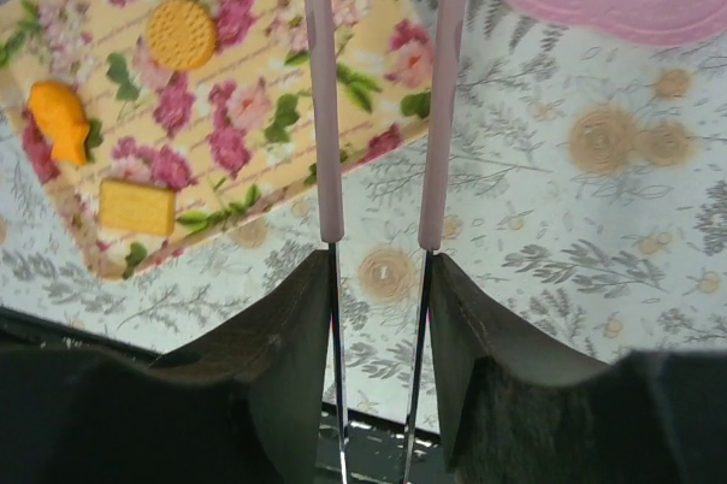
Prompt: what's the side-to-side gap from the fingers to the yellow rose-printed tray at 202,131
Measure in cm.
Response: From here, 12.8 cm left.

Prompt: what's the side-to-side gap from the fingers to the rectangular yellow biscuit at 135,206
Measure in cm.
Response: From here, 17.9 cm left.

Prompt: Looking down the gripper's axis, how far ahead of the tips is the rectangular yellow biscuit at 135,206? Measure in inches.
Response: 6.2 in more.

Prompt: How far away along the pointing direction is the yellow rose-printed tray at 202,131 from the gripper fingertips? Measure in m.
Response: Around 0.193 m to go.

